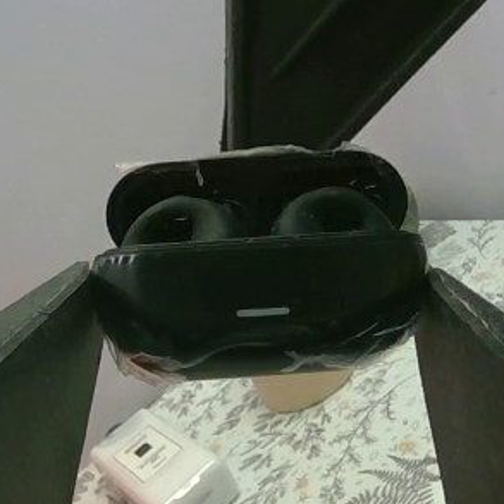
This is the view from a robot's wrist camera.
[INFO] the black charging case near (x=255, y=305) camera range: 126 millimetres
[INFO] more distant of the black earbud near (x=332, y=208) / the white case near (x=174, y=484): the white case
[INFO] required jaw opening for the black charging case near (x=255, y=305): 63 millimetres
